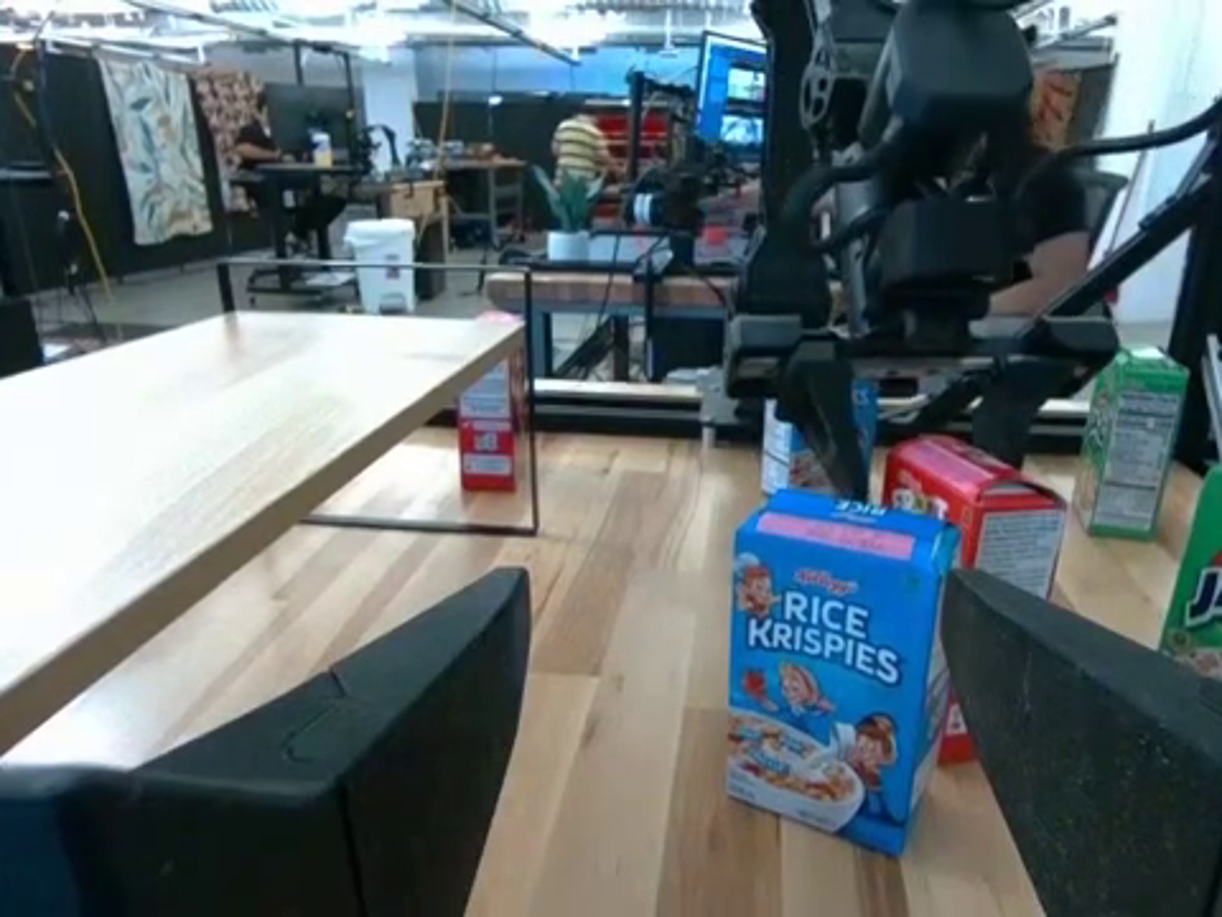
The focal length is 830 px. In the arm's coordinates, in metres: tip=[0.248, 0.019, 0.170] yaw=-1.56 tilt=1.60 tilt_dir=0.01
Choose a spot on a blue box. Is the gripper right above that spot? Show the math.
Blue box: pixel (838, 676)
Going straight down, the gripper lands: below the image
Offset right in the image ≈ 0.050 m
Offset up in the image ≈ 0.157 m
Image right, in the arm's axes = (cos(yaw), sin(yaw)) = (cos(-1.56), sin(-1.56)) = (0.011, -1.000)
Image up, in the arm's axes = (-sin(yaw), cos(yaw)) = (1.000, 0.011)
Move = offset right × image right + offset up × image up = 0.050 × (0.011, -1.000) + 0.157 × (1.000, 0.011) = (0.158, -0.048) m
Goal = tip + move = (0.248, 0.019) + (0.158, -0.048) = (0.406, -0.029) m
Length of the move = √(0.158² + (-0.048)²) = 0.165 m
Lined up (within 0.02 m)? 0.165 ≥ 0.02, so no
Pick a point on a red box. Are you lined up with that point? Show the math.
Red box: pixel (948, 480)
Going straight down, the gripper lands: below the image
Offset right in the image ≈ 0.100 m
Offset up in the image ≈ 0.212 m
Image right, in the arm's axes = (cos(yaw), sin(yaw)) = (cos(-1.56), sin(-1.56)) = (0.011, -1.000)
Image up, in the arm's axes = (-sin(yaw), cos(yaw)) = (1.000, 0.011)
Move = offset right × image right + offset up × image up = 0.100 × (0.011, -1.000) + 0.212 × (1.000, 0.011) = (0.213, -0.098) m
Goal = tip + move = (0.248, 0.019) + (0.213, -0.098) = (0.461, -0.079) m
Length of the move = √(0.213² + (-0.098)²) = 0.234 m
Lined up (within 0.02 m)? 0.234 ≥ 0.02, so no
